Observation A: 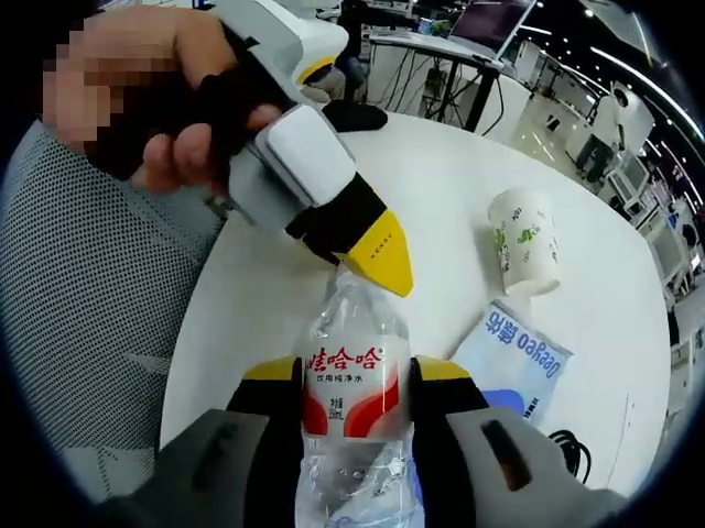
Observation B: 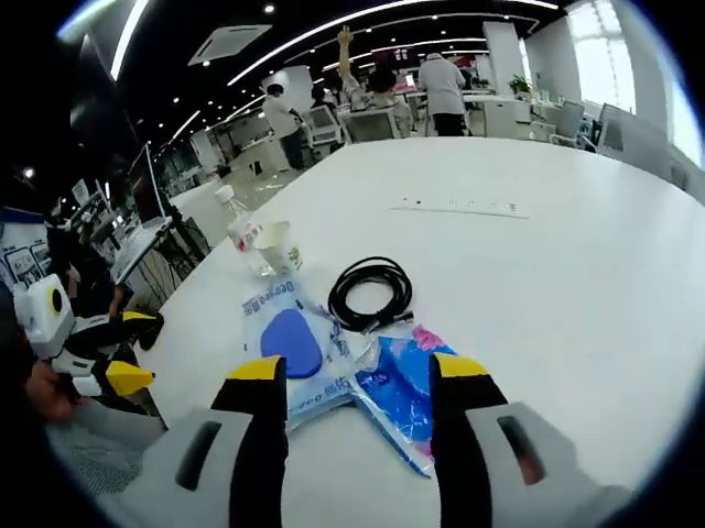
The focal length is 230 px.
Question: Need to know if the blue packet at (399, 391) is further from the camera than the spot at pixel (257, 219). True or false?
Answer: False

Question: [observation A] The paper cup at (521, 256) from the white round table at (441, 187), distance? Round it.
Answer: About 5 inches

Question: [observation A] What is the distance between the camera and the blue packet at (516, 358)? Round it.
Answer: About 5 inches

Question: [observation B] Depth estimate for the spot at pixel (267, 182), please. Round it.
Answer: About 152 inches

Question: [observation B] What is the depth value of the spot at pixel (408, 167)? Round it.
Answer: About 25 inches

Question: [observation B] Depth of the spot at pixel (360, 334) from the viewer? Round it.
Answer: About 11 inches

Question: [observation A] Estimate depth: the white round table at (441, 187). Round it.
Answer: About 9 inches

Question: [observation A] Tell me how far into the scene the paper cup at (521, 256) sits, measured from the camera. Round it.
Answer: About 6 inches

